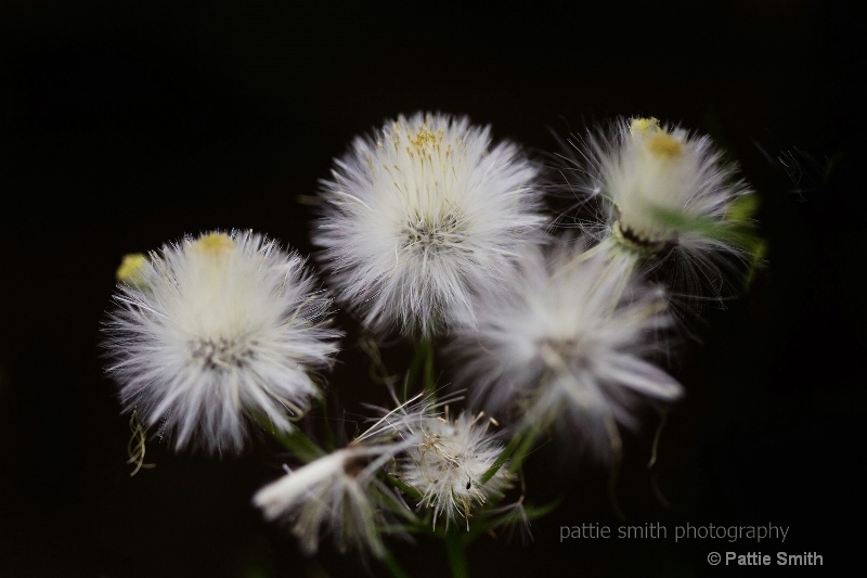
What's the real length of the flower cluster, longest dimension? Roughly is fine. 6 cm
